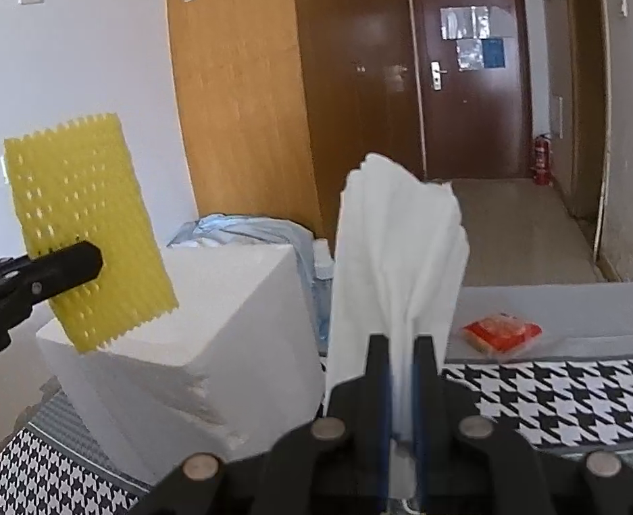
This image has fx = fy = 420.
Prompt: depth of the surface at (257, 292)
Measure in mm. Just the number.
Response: 295

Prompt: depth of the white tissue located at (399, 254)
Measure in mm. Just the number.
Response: 134

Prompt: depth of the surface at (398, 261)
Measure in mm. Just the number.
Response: 132

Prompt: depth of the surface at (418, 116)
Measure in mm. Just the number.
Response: 3494

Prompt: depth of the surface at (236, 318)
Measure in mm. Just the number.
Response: 267

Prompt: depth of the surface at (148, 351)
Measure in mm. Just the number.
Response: 237

